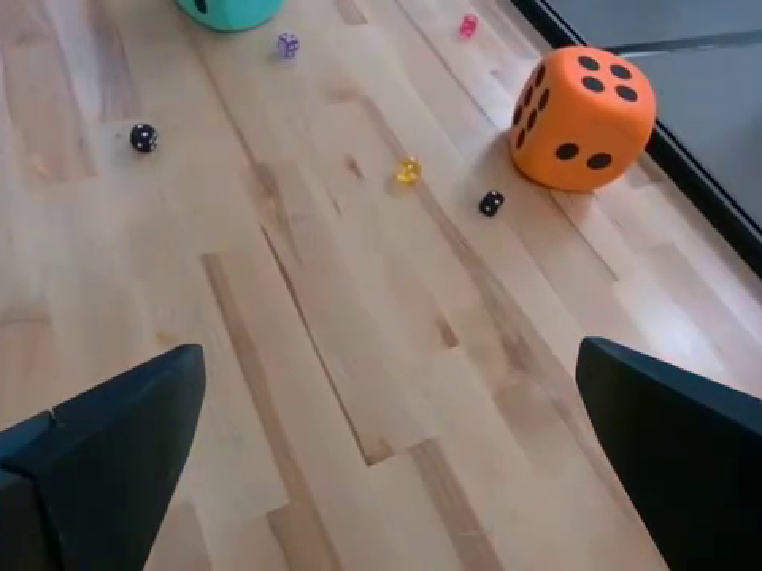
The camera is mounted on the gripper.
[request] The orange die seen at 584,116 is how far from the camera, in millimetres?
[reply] It's about 357 millimetres away.
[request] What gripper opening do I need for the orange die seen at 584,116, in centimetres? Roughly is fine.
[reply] Roughly 10 centimetres.
